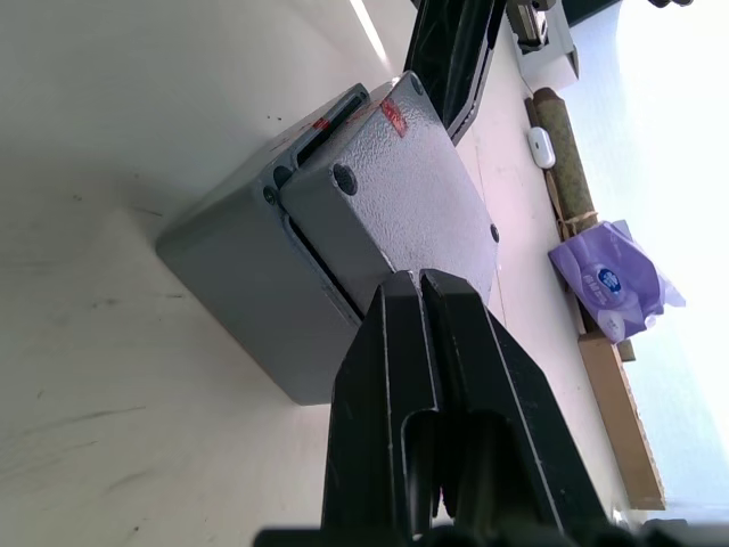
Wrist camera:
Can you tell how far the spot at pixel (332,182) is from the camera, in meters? 0.094 m.
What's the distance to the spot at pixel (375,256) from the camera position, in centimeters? 10.1 cm.
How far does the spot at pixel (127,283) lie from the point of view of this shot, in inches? 4.2 in.
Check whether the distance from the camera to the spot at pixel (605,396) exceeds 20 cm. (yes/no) Yes.
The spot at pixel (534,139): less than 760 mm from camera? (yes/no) Yes.
